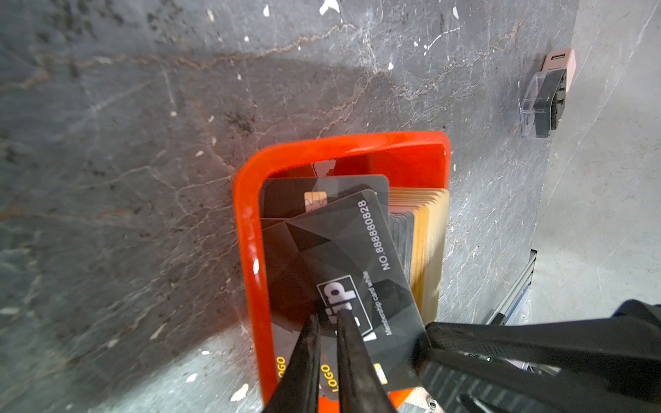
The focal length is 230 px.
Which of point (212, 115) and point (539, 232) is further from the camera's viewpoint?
point (539, 232)

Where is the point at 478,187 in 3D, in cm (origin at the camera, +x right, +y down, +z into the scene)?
(15.4, -0.8, 24.0)

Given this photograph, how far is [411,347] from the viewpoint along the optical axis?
97mm

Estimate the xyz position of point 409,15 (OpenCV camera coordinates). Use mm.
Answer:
(45, -96, 132)

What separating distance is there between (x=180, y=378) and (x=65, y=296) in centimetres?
4.9

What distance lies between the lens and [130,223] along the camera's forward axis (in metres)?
0.072

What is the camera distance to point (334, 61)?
107mm

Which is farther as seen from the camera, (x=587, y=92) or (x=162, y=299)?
(x=587, y=92)

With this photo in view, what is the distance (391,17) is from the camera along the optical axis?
0.404 ft

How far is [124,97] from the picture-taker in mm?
66

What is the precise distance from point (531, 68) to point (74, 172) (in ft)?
1.322

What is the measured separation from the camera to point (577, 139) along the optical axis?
430 mm

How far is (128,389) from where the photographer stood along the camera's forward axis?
80 mm

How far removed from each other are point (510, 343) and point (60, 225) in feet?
0.501

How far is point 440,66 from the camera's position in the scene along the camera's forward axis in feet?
0.523

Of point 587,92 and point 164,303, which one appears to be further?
point 587,92

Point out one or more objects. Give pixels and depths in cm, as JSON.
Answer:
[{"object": "credit cards", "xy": [343, 246], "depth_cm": 8.6}]

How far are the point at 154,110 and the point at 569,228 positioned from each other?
675 mm
